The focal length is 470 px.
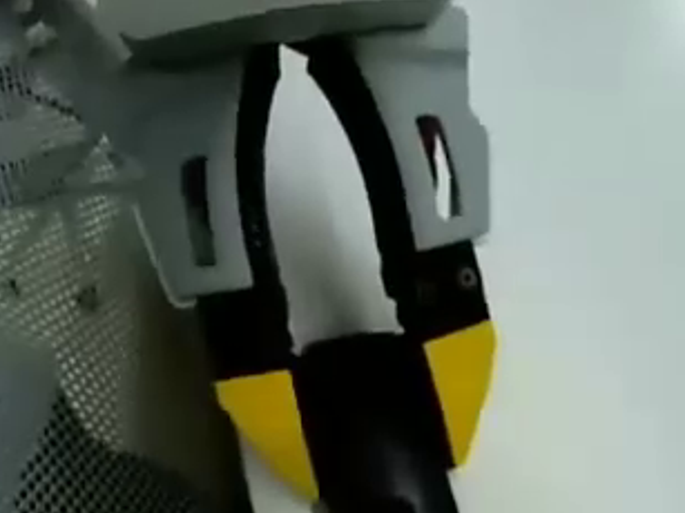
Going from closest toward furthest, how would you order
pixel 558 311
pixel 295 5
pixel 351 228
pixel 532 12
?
pixel 295 5 < pixel 558 311 < pixel 351 228 < pixel 532 12

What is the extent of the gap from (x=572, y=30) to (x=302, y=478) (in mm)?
378

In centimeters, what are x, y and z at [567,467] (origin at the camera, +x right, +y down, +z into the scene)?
(7.6, 7.2, 13.7)

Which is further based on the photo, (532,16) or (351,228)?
(532,16)

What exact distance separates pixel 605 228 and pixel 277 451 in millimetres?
176

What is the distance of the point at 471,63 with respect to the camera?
0.285 metres

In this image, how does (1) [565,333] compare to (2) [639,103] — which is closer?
(1) [565,333]

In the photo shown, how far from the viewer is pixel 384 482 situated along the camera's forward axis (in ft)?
0.379

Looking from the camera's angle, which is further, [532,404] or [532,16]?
[532,16]

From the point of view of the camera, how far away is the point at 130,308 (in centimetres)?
17.9

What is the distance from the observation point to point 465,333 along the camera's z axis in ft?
0.377

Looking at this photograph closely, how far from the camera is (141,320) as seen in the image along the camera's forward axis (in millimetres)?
179

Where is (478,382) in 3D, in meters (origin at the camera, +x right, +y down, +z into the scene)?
(0.036, 0.034, 0.119)

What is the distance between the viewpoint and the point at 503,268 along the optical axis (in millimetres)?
188

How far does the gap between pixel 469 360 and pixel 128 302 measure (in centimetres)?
13.6

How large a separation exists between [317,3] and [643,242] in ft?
0.627

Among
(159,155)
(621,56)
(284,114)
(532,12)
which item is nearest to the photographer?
(159,155)

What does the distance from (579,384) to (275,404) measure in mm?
113

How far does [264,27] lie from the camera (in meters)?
0.087

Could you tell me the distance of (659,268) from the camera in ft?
0.601

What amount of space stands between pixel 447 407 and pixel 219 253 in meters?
0.071

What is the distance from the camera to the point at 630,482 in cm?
13.0

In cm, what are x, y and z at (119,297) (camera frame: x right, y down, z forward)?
(-9.2, 1.5, 17.8)
